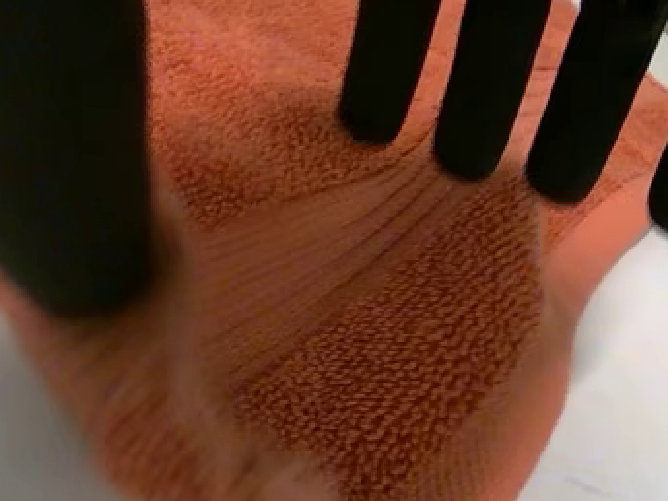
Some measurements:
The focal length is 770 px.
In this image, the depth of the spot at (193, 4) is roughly 19.0 cm.
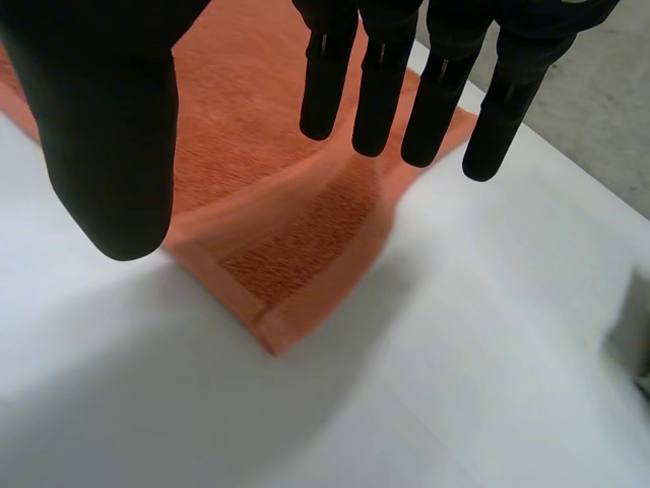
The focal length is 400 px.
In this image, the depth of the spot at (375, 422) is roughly 14.6 cm.
